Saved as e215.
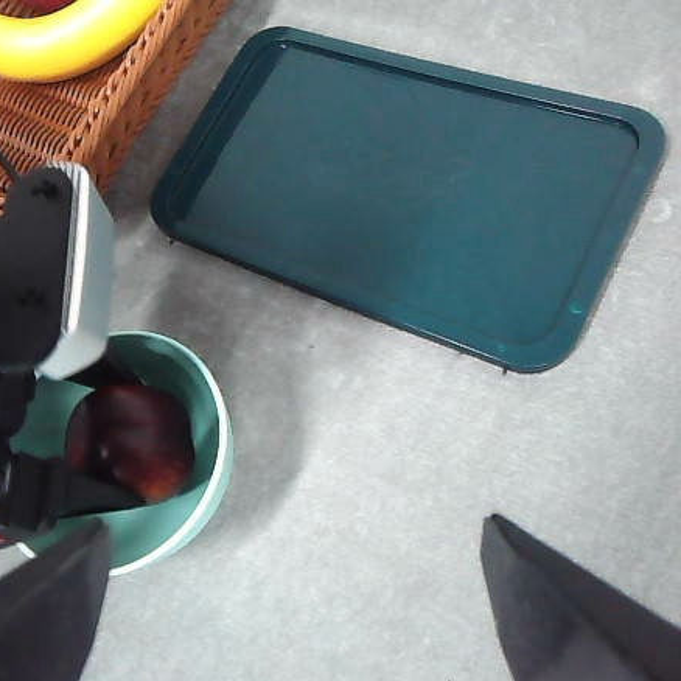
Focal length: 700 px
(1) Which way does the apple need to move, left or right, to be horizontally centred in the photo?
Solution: Right
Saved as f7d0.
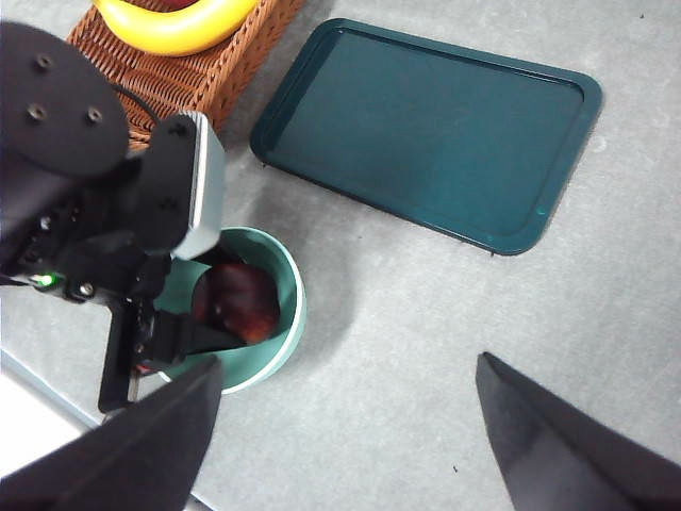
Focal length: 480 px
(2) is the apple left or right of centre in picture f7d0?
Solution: Left
